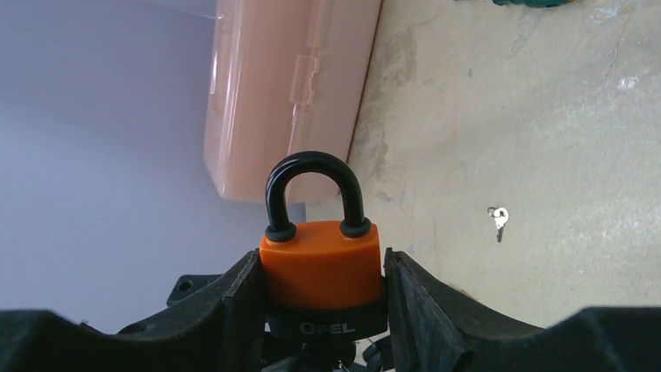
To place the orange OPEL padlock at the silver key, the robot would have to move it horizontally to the right in the image.
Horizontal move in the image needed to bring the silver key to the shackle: left.
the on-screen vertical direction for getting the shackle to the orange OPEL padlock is down
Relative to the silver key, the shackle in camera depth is closer.
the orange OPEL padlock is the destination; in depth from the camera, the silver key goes closer
